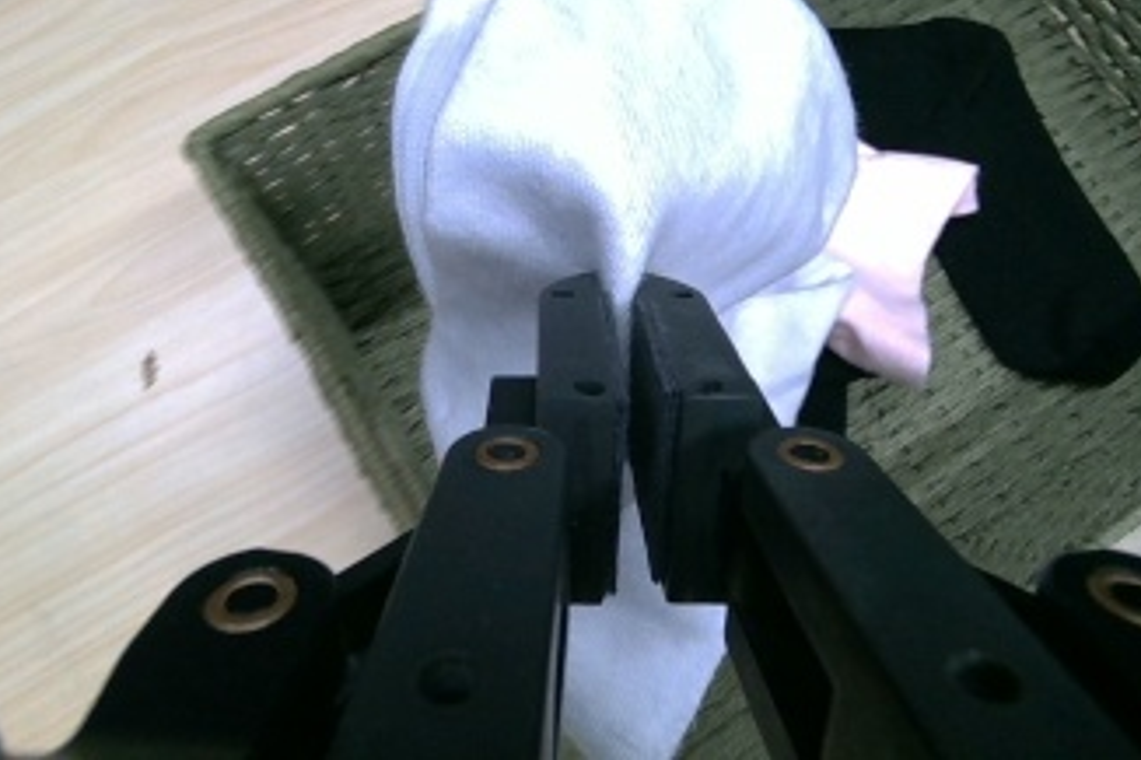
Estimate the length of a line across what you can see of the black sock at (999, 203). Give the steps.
Real size ≈ 18.7 cm
Edges: (900, 25), (1099, 383)
Size in the image = √((1099 - 900)² + (383 - 25)²) = 410 px
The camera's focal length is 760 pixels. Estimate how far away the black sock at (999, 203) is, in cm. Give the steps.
Depth = focal length × real size / size in the image = 760 × 18.7 / 410 = 34.7 cm
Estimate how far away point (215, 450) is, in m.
0.317
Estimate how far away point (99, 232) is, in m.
0.333
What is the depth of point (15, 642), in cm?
29.7
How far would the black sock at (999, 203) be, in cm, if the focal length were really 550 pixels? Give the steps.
Depth = focal length × real size / size in the image = 550 × 18.7 / 410 = 25.1 cm
